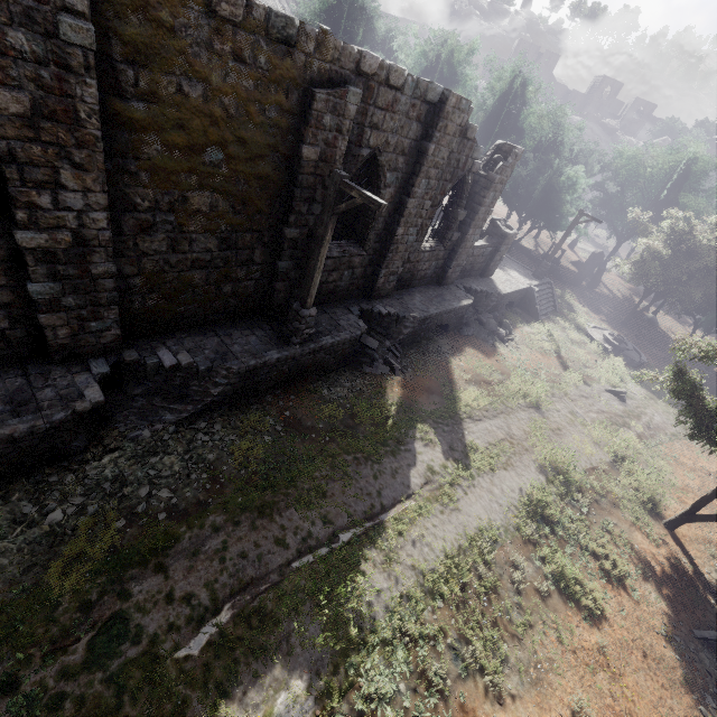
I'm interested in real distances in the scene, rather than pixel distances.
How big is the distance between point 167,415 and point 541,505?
10.8 meters

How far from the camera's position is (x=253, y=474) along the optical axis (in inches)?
330

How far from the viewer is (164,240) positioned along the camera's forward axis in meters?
7.79

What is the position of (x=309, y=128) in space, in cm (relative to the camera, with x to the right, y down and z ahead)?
(-110, -518, 806)

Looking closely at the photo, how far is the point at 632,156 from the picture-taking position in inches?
1344

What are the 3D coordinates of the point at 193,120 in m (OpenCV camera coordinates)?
(-3.11, -4.48, 6.74)

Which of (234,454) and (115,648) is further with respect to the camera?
(234,454)

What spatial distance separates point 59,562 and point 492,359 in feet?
53.9

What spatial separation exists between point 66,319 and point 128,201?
2646 mm

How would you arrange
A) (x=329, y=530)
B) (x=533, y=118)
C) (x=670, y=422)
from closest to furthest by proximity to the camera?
(x=329, y=530), (x=670, y=422), (x=533, y=118)

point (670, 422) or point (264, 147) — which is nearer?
point (264, 147)

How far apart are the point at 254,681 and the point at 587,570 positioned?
873 cm

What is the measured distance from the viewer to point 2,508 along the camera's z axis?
625cm

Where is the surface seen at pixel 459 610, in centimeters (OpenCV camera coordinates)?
(216, 535, 762)

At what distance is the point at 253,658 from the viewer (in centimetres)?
583

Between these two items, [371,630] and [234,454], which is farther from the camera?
[234,454]

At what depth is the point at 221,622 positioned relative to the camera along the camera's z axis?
5965mm

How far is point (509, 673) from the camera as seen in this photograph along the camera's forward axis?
23.0 feet

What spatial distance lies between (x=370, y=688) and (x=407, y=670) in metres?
0.78

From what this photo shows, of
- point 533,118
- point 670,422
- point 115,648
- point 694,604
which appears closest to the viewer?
point 115,648

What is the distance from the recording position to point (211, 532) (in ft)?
23.1

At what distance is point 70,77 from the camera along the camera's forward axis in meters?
5.13

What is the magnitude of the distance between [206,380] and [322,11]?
40.8 m
